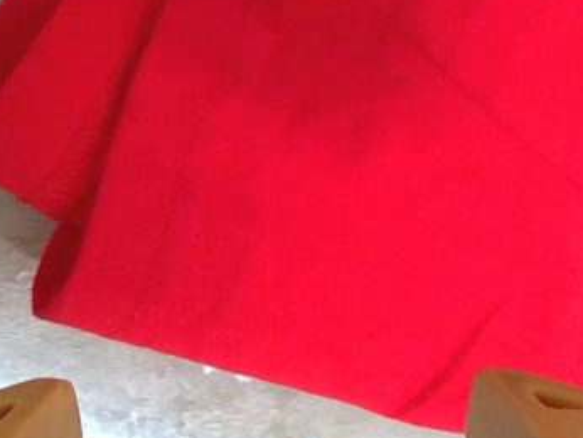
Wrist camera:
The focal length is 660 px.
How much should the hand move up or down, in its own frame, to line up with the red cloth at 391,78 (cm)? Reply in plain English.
Shift 3 cm up.
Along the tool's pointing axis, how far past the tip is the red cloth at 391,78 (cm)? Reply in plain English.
The red cloth at 391,78 is 6 cm ahead.
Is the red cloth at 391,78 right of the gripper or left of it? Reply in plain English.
Right, as far as I can tell.
